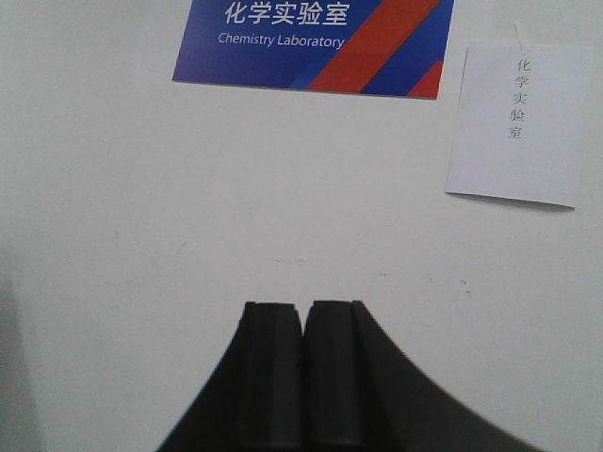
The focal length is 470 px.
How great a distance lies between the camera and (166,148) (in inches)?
42.08

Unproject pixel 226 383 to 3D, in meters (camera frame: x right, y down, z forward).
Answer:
(-0.013, 0.030, 0.083)

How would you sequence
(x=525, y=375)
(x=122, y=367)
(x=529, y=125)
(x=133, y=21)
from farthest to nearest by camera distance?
(x=133, y=21)
(x=122, y=367)
(x=529, y=125)
(x=525, y=375)

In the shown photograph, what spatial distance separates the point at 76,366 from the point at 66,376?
0.101ft

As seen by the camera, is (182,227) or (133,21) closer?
(182,227)

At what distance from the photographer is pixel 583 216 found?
801mm

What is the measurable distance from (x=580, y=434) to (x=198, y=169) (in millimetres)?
850

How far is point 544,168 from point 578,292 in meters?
0.22

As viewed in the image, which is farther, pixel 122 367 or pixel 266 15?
pixel 266 15

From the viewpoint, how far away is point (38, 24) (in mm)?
1263

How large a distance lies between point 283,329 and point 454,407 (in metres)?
0.04

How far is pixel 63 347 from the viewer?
1.03m

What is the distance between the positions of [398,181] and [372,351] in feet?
2.77

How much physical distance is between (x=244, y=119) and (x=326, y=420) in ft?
3.26

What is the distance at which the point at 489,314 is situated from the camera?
0.81m

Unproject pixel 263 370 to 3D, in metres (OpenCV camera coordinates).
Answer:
(-0.007, 0.029, 0.086)

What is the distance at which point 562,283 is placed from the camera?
789 mm

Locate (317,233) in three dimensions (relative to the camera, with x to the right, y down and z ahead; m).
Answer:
(0.032, 0.039, 0.934)

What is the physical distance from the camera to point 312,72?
1.01m

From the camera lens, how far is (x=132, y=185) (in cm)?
107.0

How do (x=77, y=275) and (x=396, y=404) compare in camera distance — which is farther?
(x=77, y=275)

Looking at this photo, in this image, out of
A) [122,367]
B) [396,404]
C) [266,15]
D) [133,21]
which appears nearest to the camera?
[396,404]

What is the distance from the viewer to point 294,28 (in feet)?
3.41
